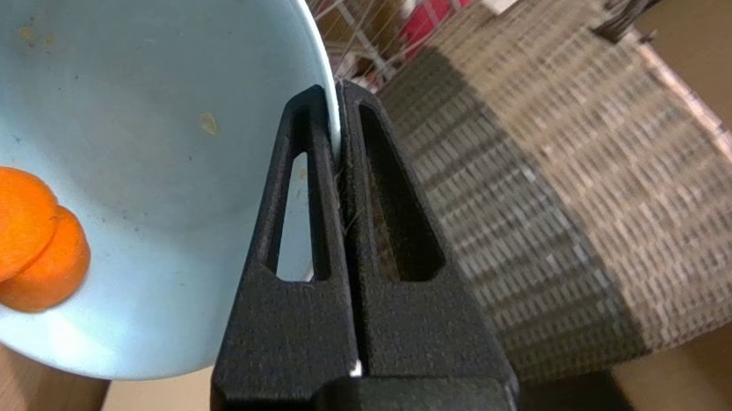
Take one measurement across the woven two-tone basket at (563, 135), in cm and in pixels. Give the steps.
Actual size ≈ 34.3 cm
Opposite edges: (496, 13), (679, 344)
Size in the image = √((679 − 496)² + (344 − 13)²) = 378 px
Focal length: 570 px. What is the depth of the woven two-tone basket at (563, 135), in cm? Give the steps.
Distance from the camera = focal length × actual size / size in the image = 570 × 34.3 / 378 = 51.7 cm
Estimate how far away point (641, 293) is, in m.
0.489
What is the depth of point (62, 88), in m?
0.267
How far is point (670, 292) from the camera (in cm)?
48.5
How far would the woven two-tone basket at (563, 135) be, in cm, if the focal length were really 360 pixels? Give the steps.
Distance from the camera = focal length × actual size / size in the image = 360 × 34.3 / 378 = 32.7 cm
